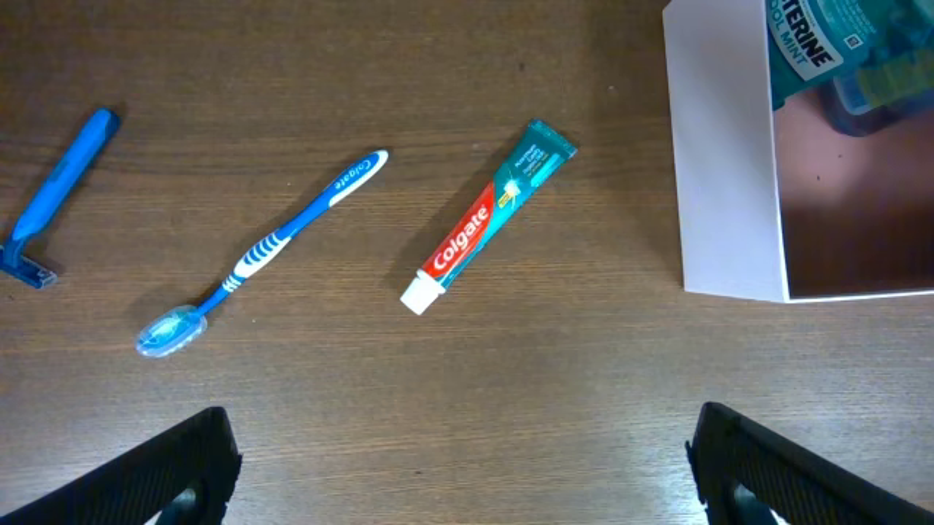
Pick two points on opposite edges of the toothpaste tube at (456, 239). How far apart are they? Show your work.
Actual size ≈ 14.3 cm
Opposite edges: (401, 299), (556, 134)
Apparent size = √((556 − 401)² + (299 − 134)²) = 226 px
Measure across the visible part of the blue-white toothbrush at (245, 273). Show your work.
Actual size ≈ 18.4 cm
Opposite edges: (143, 355), (384, 164)
Apparent size = √((384 − 143)² + (355 − 164)²) = 308 px
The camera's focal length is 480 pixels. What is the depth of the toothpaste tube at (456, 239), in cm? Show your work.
Depth = focal length × actual size ÷ apparent size = 480 × 14.3 ÷ 226 = 30.4 cm
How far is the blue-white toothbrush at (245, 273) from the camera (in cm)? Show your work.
Depth = focal length × actual size ÷ apparent size = 480 × 18.4 ÷ 308 = 28.7 cm
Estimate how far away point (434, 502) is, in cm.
30.5
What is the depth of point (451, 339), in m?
0.306
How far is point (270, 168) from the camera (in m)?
0.297
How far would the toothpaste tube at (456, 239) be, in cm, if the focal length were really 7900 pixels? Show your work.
Depth = focal length × actual size ÷ apparent size = 7900 × 14.3 ÷ 226 = 499.9 cm
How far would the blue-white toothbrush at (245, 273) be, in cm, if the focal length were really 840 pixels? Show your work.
Depth = focal length × actual size ÷ apparent size = 840 × 18.4 ÷ 308 = 50.2 cm
